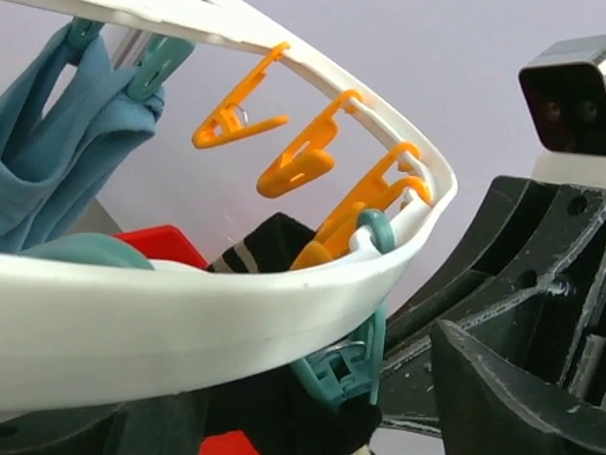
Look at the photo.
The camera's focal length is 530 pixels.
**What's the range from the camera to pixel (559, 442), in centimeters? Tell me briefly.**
6.6 centimetres or so.

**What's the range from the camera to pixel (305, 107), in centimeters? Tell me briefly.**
79.6 centimetres or so.

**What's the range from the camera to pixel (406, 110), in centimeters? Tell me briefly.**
73.2 centimetres or so.

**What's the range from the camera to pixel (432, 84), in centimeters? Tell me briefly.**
71.4 centimetres or so.

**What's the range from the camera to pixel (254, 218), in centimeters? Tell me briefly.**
84.7 centimetres or so.

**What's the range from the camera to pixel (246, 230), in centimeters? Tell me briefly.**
85.4 centimetres or so.

